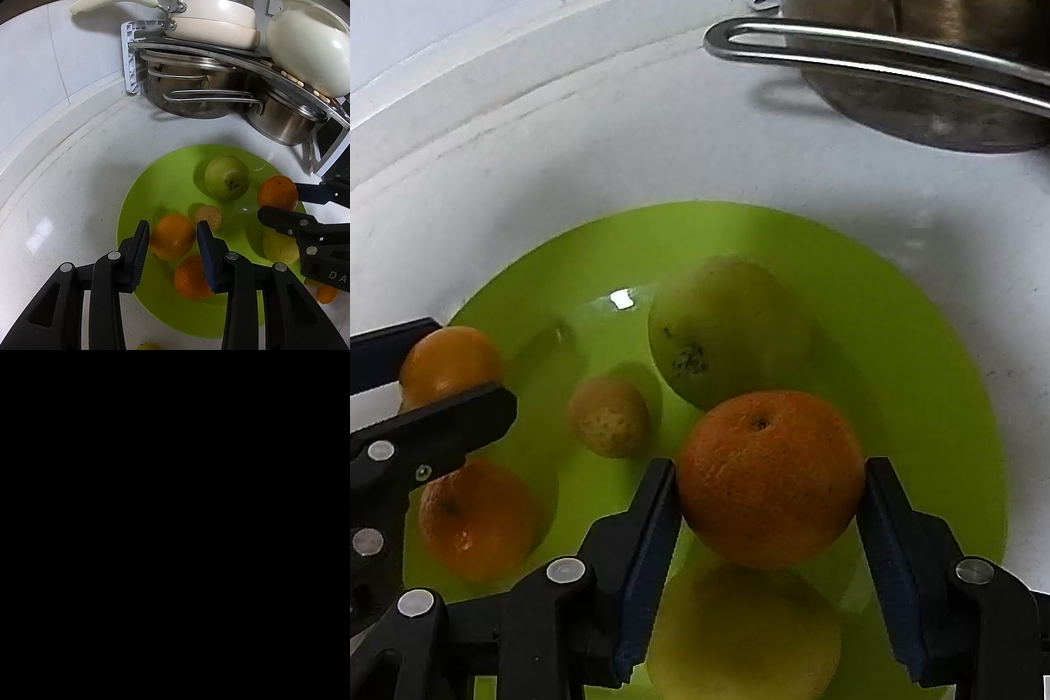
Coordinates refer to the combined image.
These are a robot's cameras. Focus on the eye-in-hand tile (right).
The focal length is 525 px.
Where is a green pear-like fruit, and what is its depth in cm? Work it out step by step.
Pixel: (724, 328)
Endpoints: (651, 352), (799, 306)
Size in pixels = sqrt((799 - 651)^2 + (352 - 306)^2) = 155 px
True size: about 4.6 cm
Distance = focal length * true size / size in pixels = 525 * 4.6 / 155 = 15.6 cm
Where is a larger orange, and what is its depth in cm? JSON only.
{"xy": [770, 478], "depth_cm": 9.8}
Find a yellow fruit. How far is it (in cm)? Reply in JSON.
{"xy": [745, 647], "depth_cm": 9.9}
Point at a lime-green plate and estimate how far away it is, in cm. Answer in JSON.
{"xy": [932, 342], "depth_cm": 16.6}
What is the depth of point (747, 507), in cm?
9.8
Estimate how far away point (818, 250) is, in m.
0.190
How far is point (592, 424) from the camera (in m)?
0.155
